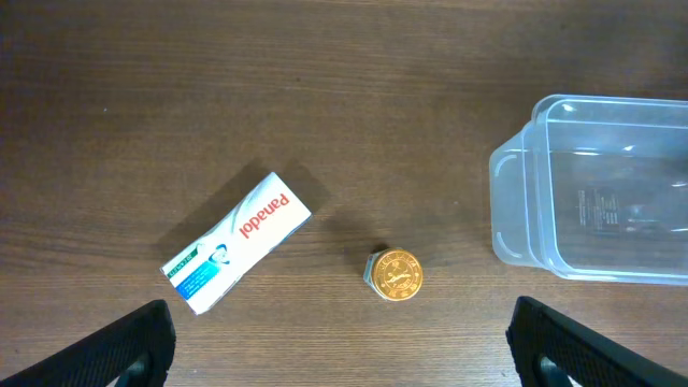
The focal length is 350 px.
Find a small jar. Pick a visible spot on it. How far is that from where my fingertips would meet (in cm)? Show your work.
Where the fingertips would meet: at (342, 318), depth ≈ 9.5 cm
Small jar: at (392, 275), depth ≈ 26.8 cm
Forward = object depth − fingertip depth = 26.8 − 9.5 = 17.3 cm
Right of the fingertips ≈ 3.7 cm
Down from the fingertips ≈ 2.9 cm
Straight-line distance = √(forward² + right² + down²) = √(17.3² + 3.7² + 2.9²) = 17.9 cm
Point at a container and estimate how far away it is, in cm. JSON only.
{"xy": [588, 171], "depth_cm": 34.9}
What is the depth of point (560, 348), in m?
0.074
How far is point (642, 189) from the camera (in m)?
0.350
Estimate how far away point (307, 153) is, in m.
0.337
